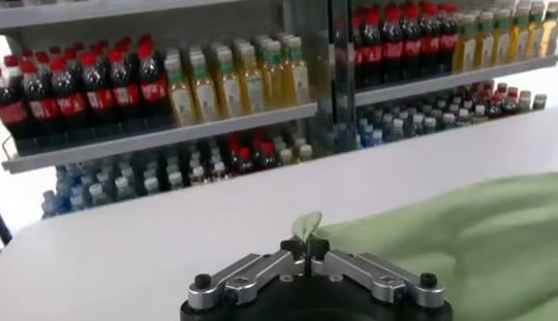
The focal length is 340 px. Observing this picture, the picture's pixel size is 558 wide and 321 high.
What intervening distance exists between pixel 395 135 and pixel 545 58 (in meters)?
0.643

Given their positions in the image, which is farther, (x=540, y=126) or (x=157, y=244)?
(x=540, y=126)

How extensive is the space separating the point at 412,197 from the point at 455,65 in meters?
0.970

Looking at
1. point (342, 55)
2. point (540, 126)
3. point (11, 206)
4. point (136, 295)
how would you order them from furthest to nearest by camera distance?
point (11, 206), point (342, 55), point (540, 126), point (136, 295)

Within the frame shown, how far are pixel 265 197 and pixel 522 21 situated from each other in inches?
49.00

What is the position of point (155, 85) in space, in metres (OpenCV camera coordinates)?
(-0.342, -0.209, 0.947)

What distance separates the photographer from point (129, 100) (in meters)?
0.940

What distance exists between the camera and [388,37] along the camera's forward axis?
1.080 m

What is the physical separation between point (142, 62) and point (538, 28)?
4.413ft

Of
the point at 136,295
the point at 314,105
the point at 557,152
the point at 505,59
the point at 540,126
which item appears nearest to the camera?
the point at 136,295

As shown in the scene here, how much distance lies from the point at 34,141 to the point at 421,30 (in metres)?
1.200

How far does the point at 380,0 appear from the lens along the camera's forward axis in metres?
1.332

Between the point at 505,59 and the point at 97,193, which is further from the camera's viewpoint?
the point at 505,59

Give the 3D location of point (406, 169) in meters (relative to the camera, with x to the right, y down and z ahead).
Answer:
(0.186, 0.013, 0.493)

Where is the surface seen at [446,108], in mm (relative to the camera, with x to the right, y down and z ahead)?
(661, -203, 1330)

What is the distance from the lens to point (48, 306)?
1.093 ft

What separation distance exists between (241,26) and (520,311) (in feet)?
3.906

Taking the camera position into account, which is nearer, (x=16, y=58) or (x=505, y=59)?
(x=16, y=58)

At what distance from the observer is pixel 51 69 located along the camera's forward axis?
2.974ft

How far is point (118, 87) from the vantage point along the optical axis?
921 mm

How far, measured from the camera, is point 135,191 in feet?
3.446

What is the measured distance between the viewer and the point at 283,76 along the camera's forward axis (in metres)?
1.050

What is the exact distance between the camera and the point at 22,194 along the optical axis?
4.597 ft
